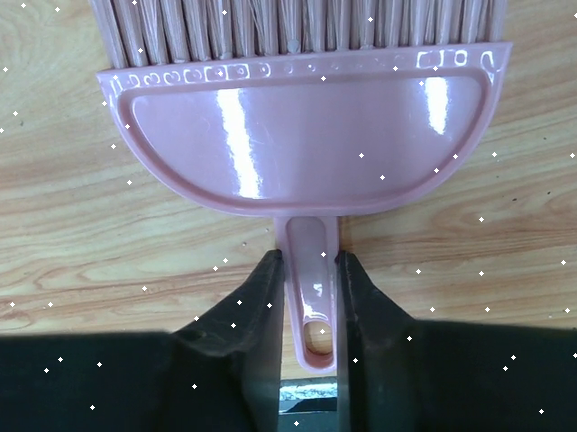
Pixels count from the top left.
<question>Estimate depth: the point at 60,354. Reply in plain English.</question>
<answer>The camera is 34 mm from the point at 60,354.</answer>
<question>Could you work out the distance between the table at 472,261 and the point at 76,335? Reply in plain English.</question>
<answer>roughly 137 mm</answer>
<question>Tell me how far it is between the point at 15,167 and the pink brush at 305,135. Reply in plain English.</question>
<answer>I get 115 mm.</answer>
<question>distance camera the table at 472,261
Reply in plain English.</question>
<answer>140 mm, roughly.</answer>
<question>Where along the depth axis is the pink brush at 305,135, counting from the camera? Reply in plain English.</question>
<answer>Its depth is about 121 mm.</answer>
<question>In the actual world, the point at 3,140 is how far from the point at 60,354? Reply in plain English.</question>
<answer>Just about 148 mm.</answer>
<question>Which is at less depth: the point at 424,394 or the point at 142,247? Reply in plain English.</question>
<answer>The closer one is the point at 424,394.</answer>
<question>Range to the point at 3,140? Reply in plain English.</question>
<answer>148 mm or so.</answer>
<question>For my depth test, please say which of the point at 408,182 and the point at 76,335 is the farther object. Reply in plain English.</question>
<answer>That would be the point at 408,182.</answer>
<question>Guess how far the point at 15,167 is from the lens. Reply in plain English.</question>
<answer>It's 153 mm away.</answer>
